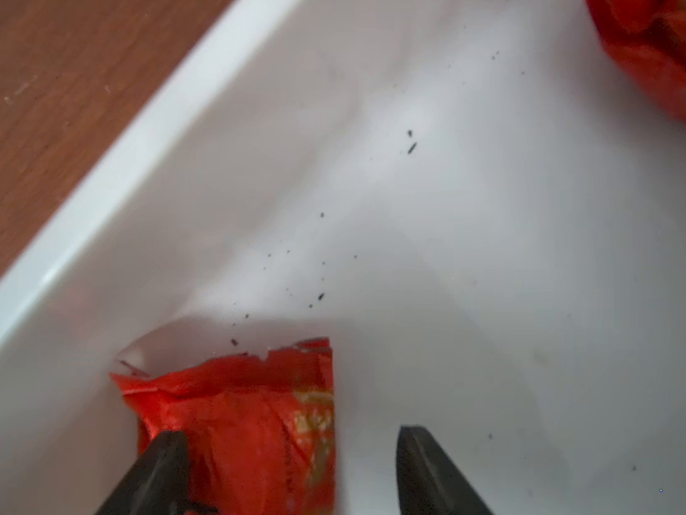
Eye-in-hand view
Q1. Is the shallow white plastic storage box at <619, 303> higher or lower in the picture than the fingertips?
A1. The shallow white plastic storage box at <619, 303> is higher in the picture.

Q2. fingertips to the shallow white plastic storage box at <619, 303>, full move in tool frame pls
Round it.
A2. 8 cm to the right, 3 cm up and 2 cm forward in the gripper frame.

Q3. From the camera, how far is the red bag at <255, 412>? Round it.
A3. It's roughly 9 cm from the lens.

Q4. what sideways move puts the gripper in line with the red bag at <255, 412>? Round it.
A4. For the red bag at <255, 412>: 1 cm to the left.

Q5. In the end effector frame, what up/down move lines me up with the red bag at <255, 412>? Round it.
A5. Shift 1 cm up to line up.

